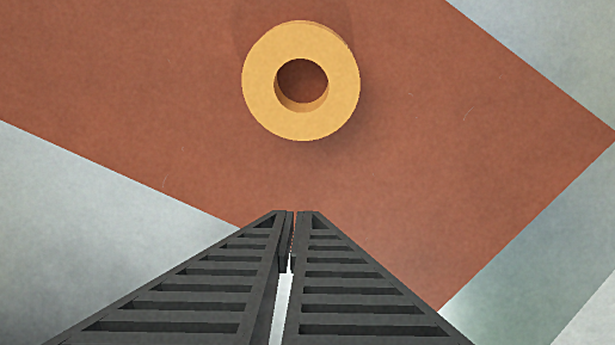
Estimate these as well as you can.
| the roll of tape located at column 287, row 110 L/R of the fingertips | left |
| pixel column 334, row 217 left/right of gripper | right |
